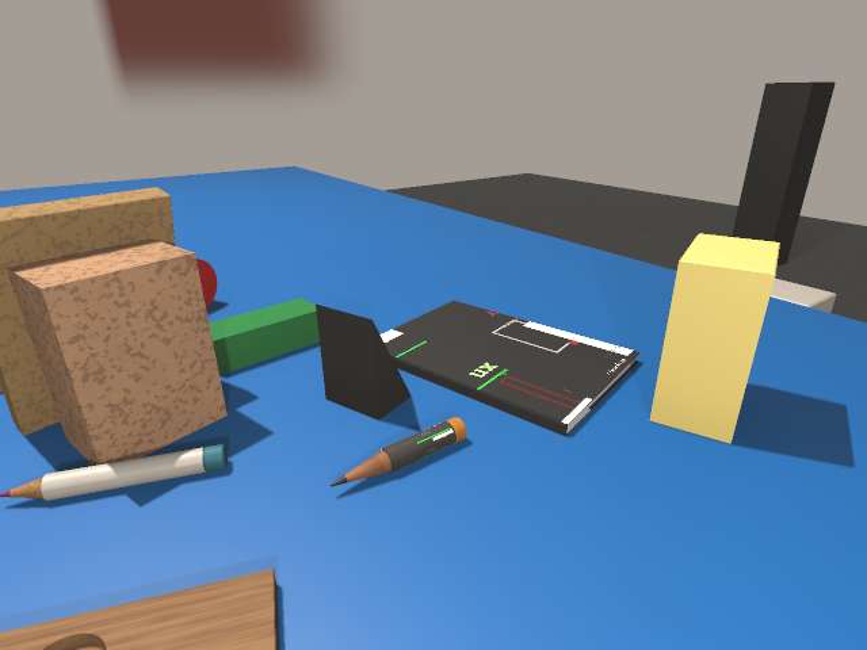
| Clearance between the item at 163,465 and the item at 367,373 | 8.3 centimetres |
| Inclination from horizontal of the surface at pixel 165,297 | 90° |
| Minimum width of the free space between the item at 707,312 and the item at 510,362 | 2.7 centimetres |
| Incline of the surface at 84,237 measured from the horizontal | 77° |
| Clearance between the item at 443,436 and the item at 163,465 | 6.9 centimetres |
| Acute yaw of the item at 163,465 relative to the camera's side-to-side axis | 16° |
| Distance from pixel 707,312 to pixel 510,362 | 15.0 centimetres |
